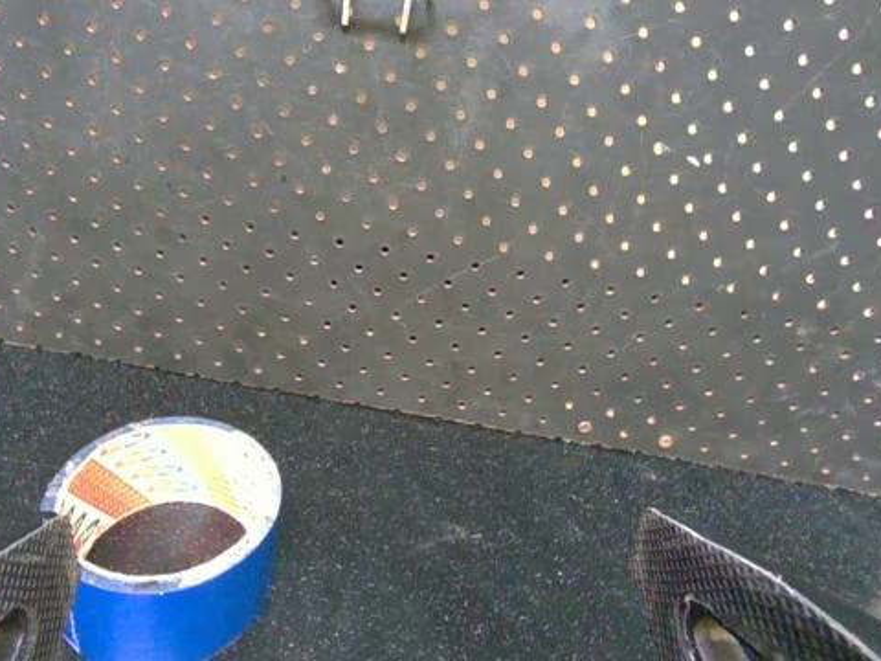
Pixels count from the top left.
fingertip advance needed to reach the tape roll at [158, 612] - 58 millimetres
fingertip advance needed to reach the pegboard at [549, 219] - 237 millimetres
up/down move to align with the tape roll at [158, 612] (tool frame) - 102 millimetres down
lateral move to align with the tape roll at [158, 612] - 67 millimetres to the left
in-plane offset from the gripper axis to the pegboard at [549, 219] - 97 millimetres to the right; 22 millimetres down
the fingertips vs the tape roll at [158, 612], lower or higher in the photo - higher
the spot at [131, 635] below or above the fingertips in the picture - below
